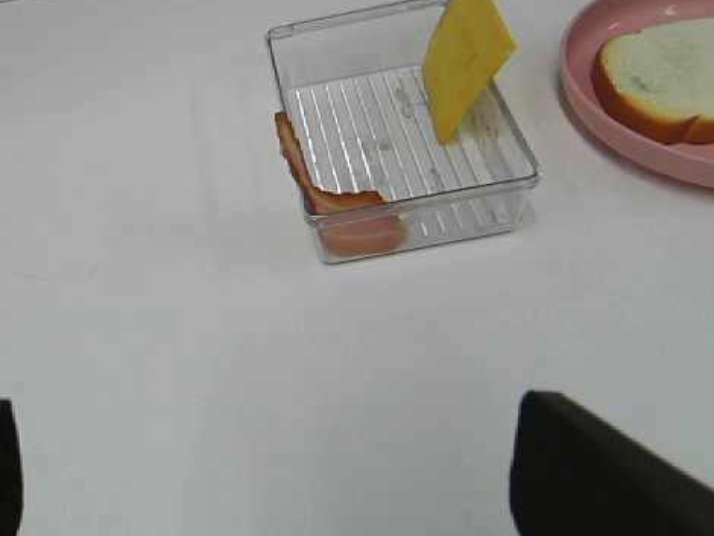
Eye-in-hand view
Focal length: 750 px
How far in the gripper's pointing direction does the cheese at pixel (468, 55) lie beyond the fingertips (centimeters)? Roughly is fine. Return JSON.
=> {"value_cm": 39}
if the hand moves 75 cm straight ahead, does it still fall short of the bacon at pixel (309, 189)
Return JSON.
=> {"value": false}
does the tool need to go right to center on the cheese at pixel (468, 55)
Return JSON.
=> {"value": true}
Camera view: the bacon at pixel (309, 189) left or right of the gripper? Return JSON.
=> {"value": "right"}
